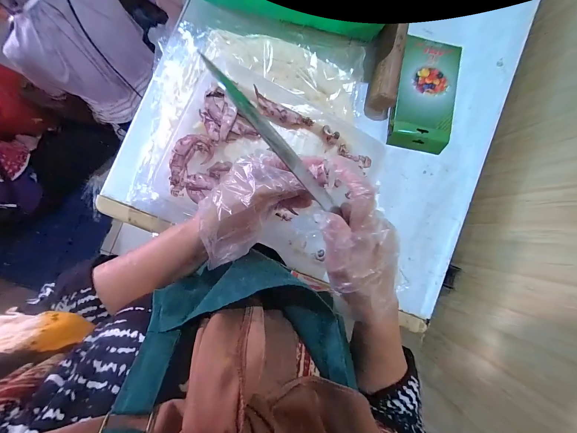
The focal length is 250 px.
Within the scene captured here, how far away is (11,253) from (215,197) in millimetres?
1392

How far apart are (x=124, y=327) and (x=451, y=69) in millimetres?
644

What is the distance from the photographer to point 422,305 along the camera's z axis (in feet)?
1.594

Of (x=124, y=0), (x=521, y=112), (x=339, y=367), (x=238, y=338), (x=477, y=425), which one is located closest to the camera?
(x=238, y=338)

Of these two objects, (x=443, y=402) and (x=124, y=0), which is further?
(x=124, y=0)

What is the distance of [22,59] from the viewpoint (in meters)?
0.754

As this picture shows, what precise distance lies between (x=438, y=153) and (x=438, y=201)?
94mm

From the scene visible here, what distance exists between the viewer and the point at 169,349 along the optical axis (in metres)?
0.187

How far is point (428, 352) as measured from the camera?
0.523 meters

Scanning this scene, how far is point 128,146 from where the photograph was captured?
452 millimetres

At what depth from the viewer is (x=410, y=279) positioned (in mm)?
488

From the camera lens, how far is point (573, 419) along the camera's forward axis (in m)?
0.292

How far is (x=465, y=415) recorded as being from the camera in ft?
1.324

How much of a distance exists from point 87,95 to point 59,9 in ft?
0.803

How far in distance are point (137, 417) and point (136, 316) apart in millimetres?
76

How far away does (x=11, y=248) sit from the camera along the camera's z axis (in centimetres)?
106.3

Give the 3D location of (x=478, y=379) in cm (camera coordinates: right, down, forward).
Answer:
(31.3, 26.8, 41.3)

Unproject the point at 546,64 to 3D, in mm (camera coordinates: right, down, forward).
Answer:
(525, -309, 510)

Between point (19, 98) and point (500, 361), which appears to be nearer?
point (500, 361)

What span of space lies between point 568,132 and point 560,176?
3.15 inches

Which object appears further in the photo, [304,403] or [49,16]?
[49,16]

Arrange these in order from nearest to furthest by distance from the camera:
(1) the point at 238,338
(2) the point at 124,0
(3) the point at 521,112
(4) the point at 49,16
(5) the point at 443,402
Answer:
(1) the point at 238,338, (5) the point at 443,402, (3) the point at 521,112, (4) the point at 49,16, (2) the point at 124,0

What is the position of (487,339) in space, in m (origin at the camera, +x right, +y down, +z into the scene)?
(0.338, 0.209, 0.425)
